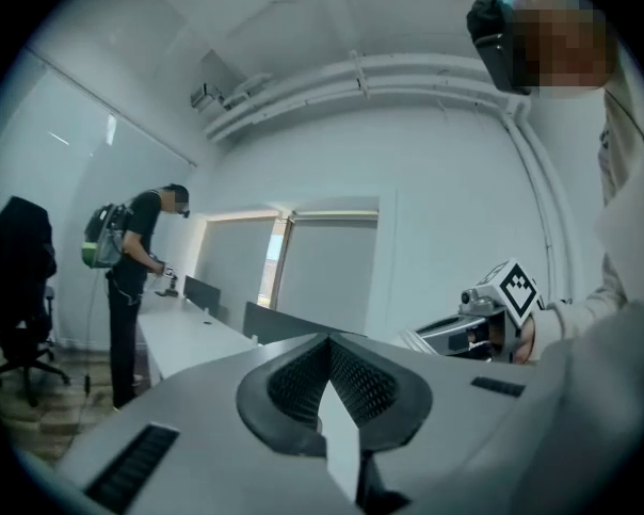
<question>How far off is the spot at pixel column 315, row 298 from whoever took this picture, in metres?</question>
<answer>1.091 metres</answer>
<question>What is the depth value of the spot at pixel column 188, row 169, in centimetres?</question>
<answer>148.5 centimetres</answer>
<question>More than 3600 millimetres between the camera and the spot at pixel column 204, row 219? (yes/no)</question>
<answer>No</answer>
